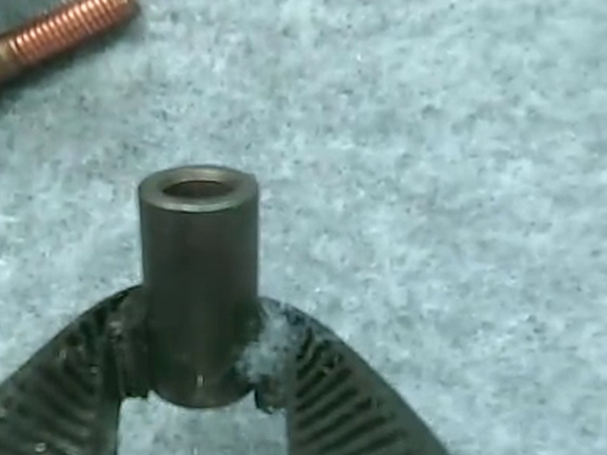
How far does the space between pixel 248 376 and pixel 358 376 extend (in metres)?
0.018

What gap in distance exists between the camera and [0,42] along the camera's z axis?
5.52 inches

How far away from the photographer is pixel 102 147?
14.8cm

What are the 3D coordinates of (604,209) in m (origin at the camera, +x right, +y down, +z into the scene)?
(0.059, -0.004, 0.145)

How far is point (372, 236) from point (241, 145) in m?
0.033

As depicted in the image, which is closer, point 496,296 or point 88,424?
point 88,424

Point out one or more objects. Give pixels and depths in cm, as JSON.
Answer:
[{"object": "upright dark sleeve", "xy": [197, 256], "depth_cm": 10.3}]

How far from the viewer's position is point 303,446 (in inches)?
3.68

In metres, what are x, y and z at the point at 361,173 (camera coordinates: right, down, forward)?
(0.012, -0.011, 0.146)

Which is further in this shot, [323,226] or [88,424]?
[323,226]

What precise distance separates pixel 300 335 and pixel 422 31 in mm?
70

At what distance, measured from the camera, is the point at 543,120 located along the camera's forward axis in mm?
145

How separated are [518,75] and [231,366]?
8.3 centimetres

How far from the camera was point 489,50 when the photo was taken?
14.5cm

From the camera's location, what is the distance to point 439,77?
5.71 inches

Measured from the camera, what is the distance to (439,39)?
14.5 centimetres

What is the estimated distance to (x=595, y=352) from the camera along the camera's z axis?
5.75 inches
